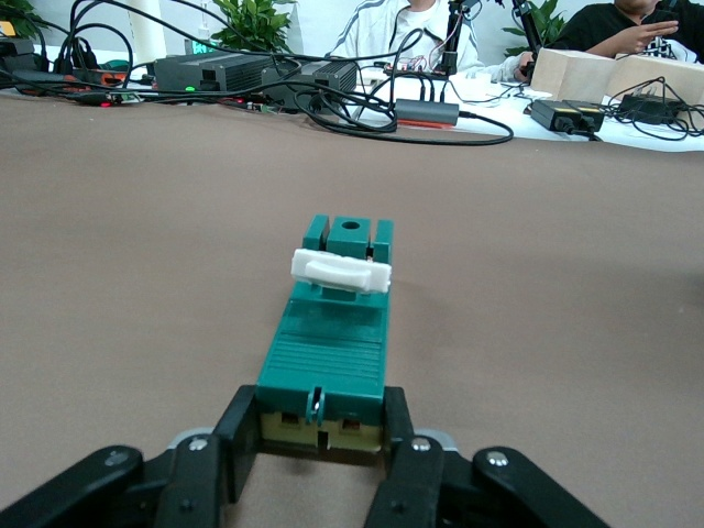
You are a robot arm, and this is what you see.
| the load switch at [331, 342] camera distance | 15.9 centimetres |
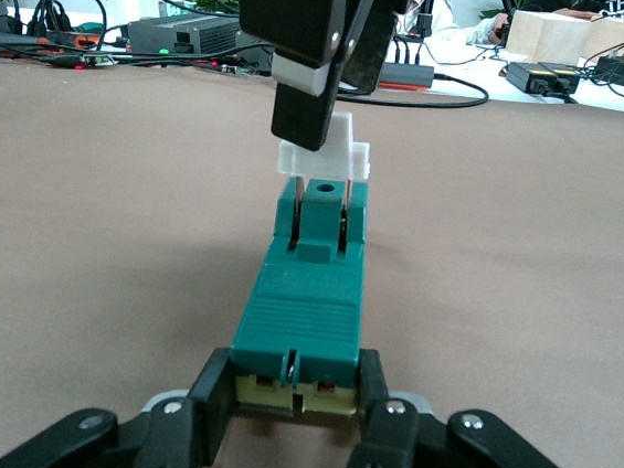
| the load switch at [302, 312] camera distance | 15.6 centimetres |
